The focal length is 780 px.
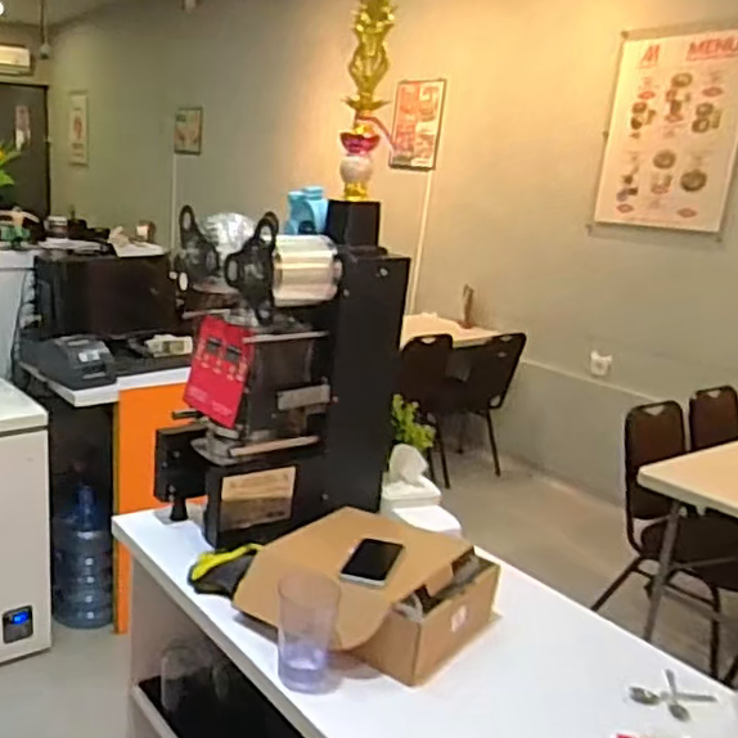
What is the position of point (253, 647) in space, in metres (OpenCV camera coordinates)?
(-0.177, 0.421, 1.141)

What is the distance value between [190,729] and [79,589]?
1281 mm

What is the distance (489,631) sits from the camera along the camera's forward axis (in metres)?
1.32

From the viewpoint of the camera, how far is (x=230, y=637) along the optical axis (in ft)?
3.84

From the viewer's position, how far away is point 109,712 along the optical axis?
2.18 meters

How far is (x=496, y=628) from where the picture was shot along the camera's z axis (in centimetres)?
131.5

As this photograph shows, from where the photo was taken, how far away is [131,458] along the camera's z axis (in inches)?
91.44

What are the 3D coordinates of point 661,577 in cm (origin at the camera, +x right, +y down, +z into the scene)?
(91.8, 69.4, 275.1)

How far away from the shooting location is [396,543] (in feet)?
4.21

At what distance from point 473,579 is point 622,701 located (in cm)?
25.6

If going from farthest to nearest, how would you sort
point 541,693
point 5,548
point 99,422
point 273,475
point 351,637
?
point 99,422
point 5,548
point 273,475
point 541,693
point 351,637

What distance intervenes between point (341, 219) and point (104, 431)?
1488 mm

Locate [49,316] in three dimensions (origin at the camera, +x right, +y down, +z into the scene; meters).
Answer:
(-1.160, -0.186, 2.664)

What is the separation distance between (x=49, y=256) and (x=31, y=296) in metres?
0.16

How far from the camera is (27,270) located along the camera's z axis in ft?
8.69

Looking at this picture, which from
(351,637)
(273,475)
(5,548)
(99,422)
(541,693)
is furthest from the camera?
(99,422)

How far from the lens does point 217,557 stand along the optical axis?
4.328 feet

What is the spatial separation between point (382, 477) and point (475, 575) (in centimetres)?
35.0

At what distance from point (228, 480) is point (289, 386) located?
0.19 m

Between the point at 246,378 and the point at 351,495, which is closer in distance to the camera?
the point at 246,378

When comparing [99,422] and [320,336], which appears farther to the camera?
[99,422]

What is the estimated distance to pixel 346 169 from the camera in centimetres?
143.2

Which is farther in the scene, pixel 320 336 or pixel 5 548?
pixel 5 548
